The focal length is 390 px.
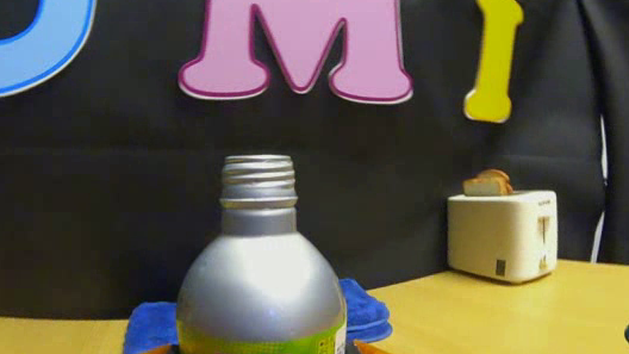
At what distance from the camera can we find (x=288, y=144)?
52.7 cm

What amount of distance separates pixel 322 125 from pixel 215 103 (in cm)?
15.8

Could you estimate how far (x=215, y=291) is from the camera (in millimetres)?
108

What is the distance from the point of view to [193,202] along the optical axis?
1.566 feet

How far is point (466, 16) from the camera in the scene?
64.0 cm

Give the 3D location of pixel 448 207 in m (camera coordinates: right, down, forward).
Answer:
(0.237, 0.062, 0.641)

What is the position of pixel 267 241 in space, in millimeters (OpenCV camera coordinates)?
(-14, 23, 116)

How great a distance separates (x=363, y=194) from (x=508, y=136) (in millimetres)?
301

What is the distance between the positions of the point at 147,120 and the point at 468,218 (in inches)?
20.81

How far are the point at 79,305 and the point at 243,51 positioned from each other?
17.91 inches

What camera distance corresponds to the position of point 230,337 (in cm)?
10.0

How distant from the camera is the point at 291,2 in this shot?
516 mm

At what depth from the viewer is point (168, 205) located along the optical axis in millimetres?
469

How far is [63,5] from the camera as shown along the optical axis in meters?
0.382

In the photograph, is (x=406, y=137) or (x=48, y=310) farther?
(x=406, y=137)

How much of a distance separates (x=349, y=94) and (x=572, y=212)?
471mm

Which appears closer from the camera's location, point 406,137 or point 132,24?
point 132,24

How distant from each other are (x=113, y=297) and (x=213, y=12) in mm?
466

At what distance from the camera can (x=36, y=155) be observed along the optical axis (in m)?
0.403

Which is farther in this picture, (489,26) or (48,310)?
(489,26)

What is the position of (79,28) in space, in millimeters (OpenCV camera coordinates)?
(-302, -225, 394)
